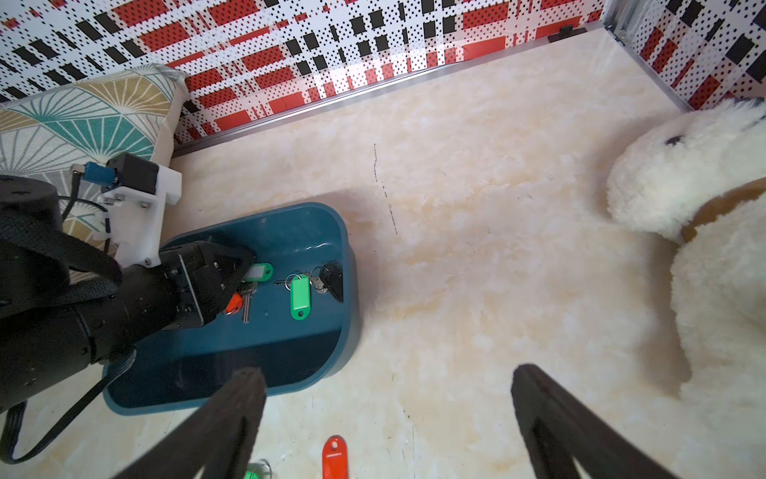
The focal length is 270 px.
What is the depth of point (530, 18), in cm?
42.5
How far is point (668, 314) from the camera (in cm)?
22.9
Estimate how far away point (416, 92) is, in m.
0.43
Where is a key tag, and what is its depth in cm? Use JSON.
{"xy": [299, 286], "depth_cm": 31.1}
